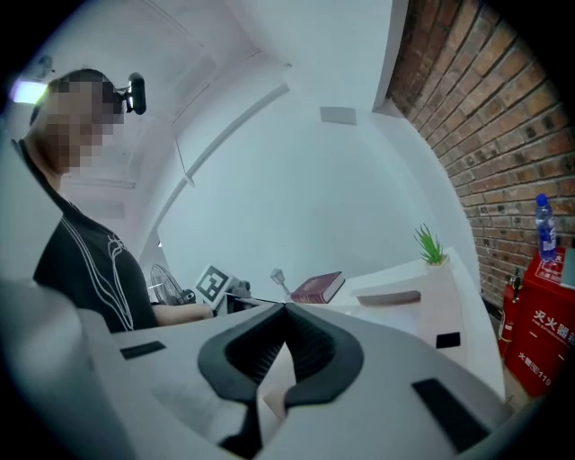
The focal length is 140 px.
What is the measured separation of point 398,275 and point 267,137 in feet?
3.64

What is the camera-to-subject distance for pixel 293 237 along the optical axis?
0.87 m

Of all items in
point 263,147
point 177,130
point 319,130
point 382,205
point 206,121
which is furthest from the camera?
point 177,130

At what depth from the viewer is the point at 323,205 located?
80.1 centimetres

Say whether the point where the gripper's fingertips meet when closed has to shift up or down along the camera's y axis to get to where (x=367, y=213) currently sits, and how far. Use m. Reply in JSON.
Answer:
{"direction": "up", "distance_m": 0.161}

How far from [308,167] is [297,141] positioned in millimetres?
213

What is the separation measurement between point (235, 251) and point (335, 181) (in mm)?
861

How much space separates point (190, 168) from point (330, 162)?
4.076 ft

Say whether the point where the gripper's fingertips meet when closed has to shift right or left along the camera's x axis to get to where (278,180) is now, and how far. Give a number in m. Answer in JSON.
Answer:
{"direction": "left", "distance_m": 0.055}

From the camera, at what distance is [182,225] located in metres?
1.21

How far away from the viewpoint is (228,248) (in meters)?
1.03

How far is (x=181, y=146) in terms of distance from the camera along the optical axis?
3.642 ft

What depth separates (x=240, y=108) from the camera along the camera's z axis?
0.88 meters

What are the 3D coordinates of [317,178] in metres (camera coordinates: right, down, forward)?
(0.182, -0.332, 0.801)

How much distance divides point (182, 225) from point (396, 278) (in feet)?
5.51

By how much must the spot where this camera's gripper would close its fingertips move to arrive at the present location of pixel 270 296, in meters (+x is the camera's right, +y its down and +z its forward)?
(-0.121, 0.421, 0.837)

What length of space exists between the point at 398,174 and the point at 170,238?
2159 mm

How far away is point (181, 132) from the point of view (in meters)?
1.12

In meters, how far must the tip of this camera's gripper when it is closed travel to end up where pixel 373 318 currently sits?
0.29

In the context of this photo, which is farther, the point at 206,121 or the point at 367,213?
the point at 206,121

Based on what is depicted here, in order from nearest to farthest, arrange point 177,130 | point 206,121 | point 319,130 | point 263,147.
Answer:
point 319,130 → point 263,147 → point 206,121 → point 177,130

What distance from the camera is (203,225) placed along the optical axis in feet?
3.62

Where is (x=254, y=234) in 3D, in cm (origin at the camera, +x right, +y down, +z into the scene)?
(-23.9, 2.2, 95.0)

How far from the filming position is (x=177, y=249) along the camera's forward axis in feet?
4.15

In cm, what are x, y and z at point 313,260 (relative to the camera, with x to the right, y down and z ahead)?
(15.7, 18.5, 84.0)

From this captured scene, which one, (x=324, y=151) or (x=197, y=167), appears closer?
(x=324, y=151)
